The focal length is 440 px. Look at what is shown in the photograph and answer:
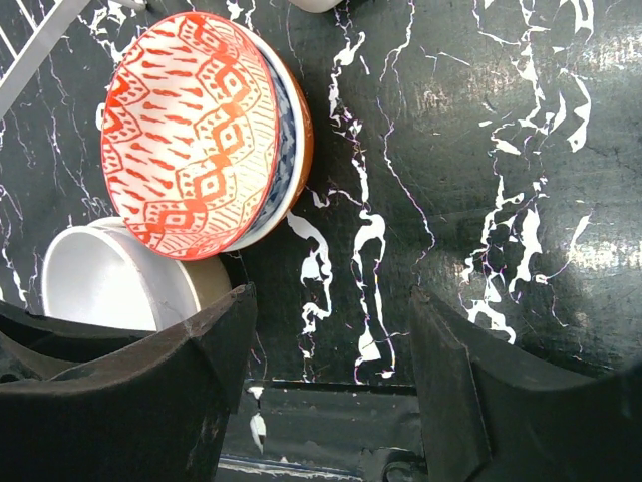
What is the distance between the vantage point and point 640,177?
0.636ft

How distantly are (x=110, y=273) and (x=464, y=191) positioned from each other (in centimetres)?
22.9

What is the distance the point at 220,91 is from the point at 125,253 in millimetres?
103

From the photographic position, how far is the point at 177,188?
0.264m

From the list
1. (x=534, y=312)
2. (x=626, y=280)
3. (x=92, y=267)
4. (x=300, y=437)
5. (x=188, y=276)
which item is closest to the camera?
(x=626, y=280)

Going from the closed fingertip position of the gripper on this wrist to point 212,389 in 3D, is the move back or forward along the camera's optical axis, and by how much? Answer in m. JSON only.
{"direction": "back", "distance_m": 0.045}

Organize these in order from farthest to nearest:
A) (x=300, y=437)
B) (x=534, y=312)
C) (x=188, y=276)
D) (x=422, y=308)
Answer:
(x=300, y=437) → (x=188, y=276) → (x=534, y=312) → (x=422, y=308)

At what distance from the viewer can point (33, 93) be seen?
0.364 metres

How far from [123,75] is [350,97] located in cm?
12.1

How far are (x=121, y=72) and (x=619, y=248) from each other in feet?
0.882

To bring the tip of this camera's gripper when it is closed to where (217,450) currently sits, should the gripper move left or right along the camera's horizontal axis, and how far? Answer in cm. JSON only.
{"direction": "left", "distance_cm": 2.9}

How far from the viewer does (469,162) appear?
0.226 meters

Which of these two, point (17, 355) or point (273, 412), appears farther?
point (273, 412)

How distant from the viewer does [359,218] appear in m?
0.260

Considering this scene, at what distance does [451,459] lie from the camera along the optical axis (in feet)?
0.284

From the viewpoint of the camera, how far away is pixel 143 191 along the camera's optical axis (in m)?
0.253

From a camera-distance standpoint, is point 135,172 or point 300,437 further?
point 300,437

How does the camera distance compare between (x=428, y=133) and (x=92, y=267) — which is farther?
(x=92, y=267)

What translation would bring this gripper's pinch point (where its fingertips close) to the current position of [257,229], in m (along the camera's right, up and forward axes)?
(-0.034, 0.025, 0.066)

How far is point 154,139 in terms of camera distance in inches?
10.24

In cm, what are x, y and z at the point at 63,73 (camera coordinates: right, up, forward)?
(-19.6, 12.7, 34.5)

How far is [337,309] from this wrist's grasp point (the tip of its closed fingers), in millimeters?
131

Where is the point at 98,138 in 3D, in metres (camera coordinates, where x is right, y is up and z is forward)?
(-0.168, 0.078, 0.341)

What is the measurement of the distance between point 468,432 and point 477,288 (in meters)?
0.174

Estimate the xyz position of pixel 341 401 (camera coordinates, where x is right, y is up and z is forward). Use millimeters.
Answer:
(14, -108, 292)

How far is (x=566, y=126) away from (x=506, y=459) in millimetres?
193

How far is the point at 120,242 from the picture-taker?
0.773 feet
